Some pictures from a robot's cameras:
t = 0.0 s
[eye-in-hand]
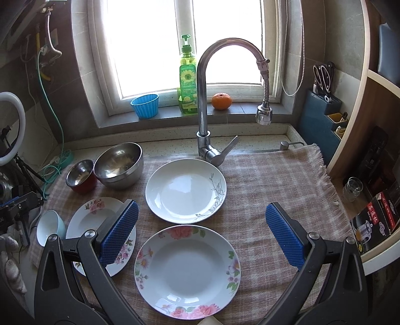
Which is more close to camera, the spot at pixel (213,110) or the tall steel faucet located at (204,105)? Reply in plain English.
The tall steel faucet located at (204,105) is nearer the lens.
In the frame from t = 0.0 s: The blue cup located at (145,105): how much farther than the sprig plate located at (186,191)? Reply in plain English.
My estimate is 5.5 inches.
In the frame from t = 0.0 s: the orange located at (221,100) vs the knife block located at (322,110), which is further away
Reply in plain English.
That's the orange.
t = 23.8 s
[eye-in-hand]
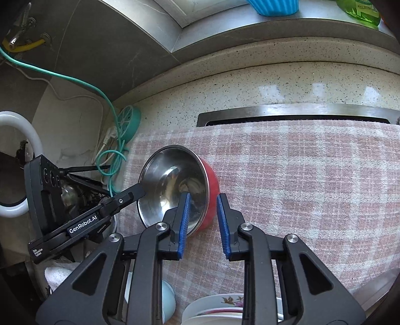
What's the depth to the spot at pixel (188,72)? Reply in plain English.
Close to 11.7 inches.
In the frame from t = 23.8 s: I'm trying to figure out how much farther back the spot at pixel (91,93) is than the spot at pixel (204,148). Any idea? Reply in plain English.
7.5 inches.
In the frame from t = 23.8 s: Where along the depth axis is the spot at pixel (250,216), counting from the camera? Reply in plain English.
Close to 6.3 inches.
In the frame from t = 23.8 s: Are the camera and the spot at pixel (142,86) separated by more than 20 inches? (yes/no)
No.
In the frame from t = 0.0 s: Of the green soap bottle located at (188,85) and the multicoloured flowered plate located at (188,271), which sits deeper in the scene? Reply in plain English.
Probably the green soap bottle.
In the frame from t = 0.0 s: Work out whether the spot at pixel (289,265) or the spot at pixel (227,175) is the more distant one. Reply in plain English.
The spot at pixel (227,175) is deeper.
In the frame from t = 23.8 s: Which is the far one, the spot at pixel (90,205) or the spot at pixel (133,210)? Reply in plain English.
The spot at pixel (90,205) is further.
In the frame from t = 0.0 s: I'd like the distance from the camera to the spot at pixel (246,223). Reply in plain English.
The camera is 11.4 inches from the spot at pixel (246,223).
